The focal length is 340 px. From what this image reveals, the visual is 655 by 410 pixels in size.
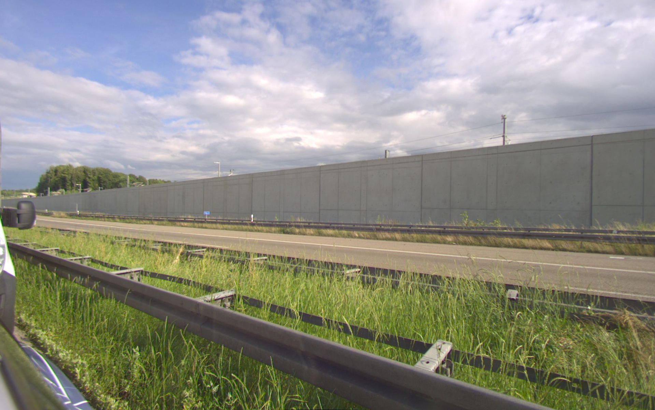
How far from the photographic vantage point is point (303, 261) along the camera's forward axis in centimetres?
1079

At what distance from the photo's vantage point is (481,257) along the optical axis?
12093 mm

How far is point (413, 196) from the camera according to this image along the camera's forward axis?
84.7 ft

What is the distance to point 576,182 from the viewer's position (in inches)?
767

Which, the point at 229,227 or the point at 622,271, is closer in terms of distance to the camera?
the point at 622,271

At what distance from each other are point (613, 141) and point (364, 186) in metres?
16.0

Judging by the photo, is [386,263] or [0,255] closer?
[0,255]

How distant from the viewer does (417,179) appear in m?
25.6

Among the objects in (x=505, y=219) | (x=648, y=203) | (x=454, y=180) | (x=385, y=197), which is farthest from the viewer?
(x=385, y=197)

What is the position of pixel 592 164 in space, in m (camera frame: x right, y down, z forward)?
(15.08, -2.15, 19.01)

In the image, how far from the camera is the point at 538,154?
2069 centimetres

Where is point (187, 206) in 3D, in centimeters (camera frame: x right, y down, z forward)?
(-1862, 31, 4703)

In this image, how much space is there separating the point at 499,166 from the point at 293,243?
14.5 metres

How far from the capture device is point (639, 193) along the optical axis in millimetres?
17760

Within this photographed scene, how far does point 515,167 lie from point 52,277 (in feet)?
76.1

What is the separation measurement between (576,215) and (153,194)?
5372 cm

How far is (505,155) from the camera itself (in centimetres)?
2185

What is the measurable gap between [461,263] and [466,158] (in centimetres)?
1507

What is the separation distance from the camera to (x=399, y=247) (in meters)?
15.4

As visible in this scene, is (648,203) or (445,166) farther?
(445,166)

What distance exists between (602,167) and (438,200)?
9.30 metres

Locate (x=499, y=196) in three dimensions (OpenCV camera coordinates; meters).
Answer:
(11.46, -0.42, 22.02)

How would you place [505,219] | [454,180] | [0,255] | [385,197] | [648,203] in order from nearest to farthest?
[0,255]
[648,203]
[505,219]
[454,180]
[385,197]
